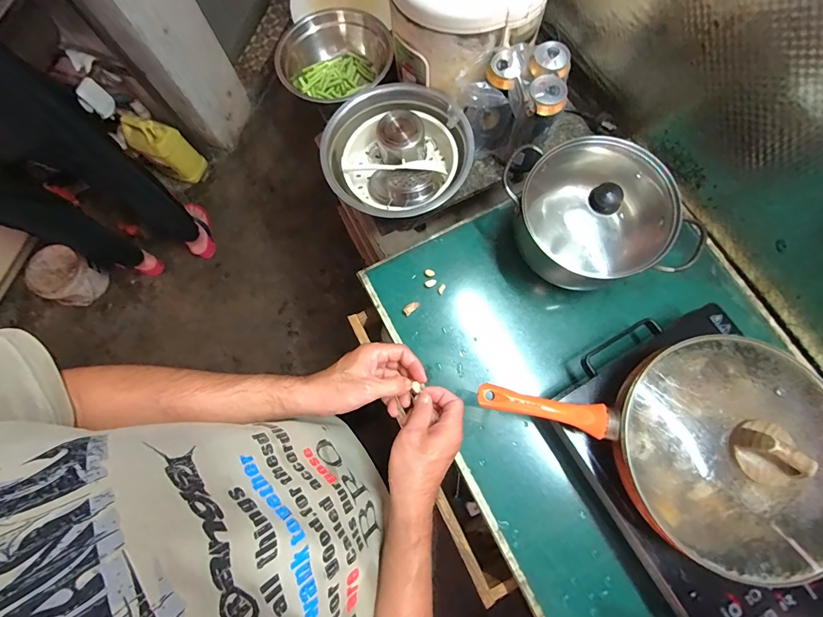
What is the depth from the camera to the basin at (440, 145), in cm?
65.9
